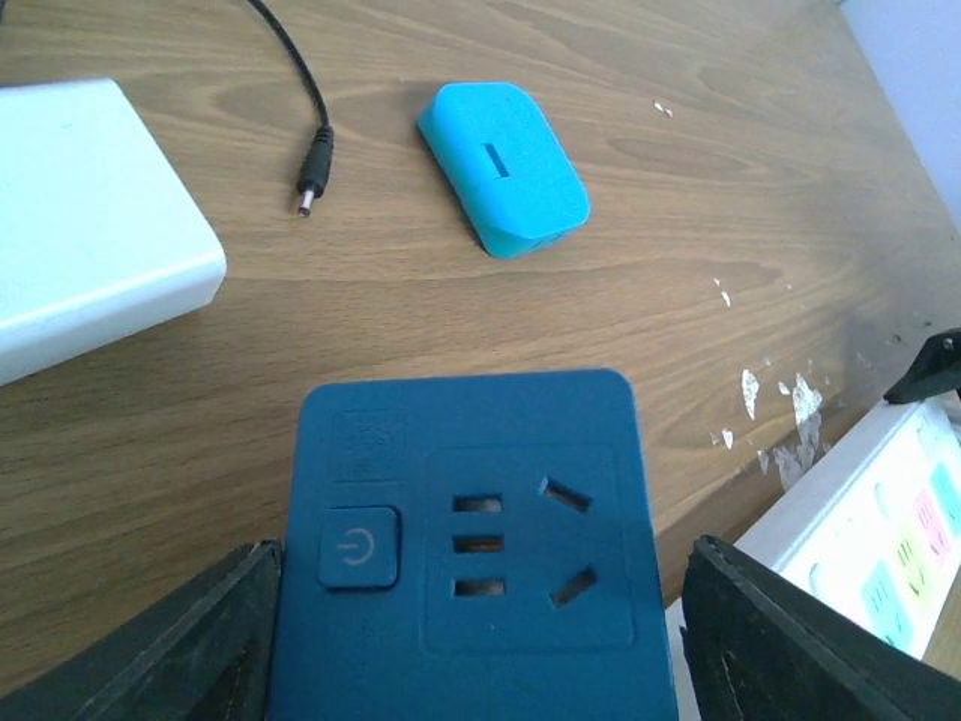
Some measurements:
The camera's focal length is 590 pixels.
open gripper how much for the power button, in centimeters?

roughly 1.1 centimeters

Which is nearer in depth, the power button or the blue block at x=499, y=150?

The power button, I think.

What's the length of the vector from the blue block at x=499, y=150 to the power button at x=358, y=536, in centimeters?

They're about 16.7 centimeters apart.

